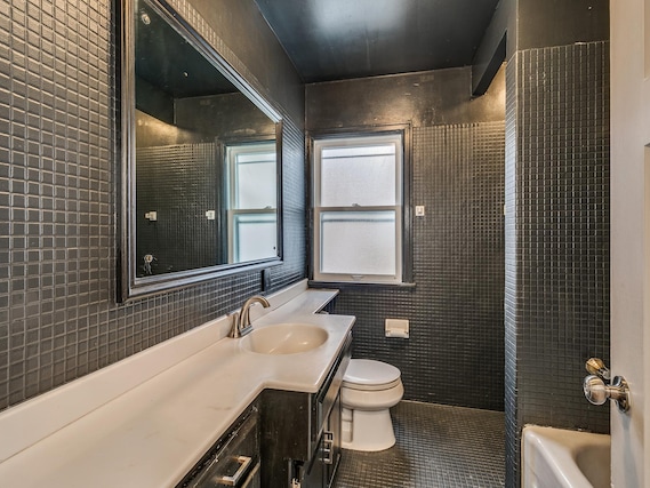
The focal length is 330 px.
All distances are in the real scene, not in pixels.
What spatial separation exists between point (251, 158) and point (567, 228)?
4.91ft

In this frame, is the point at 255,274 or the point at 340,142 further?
the point at 340,142

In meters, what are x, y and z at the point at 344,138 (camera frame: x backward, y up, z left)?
(-2.61, 0.83, -0.15)

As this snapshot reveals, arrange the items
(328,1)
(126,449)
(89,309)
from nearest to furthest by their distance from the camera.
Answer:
(126,449), (89,309), (328,1)

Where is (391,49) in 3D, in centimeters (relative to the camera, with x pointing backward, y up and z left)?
(-217, 128, -44)

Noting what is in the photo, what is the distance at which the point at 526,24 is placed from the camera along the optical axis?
1365 millimetres

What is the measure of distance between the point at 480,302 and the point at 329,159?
1569 mm

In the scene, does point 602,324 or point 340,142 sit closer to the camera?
point 602,324

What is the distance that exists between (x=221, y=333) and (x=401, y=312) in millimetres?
1495

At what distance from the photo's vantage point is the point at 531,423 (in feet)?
4.49

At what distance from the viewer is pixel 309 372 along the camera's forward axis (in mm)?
1081

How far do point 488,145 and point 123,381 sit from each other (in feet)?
8.03

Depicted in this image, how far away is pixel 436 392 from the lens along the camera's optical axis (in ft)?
8.02

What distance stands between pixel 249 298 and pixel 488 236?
1.71m

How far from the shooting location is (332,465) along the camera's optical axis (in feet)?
5.21

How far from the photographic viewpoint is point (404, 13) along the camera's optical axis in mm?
1837

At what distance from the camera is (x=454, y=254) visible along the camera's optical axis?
239 cm

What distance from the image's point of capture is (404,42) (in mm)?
2102

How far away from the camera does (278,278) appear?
2.11 m

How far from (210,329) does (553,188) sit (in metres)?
1.50

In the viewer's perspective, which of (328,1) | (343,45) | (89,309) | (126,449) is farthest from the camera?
(343,45)

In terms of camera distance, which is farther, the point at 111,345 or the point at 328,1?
the point at 328,1

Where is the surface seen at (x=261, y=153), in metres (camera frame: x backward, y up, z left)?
(-1.87, 0.51, 0.36)
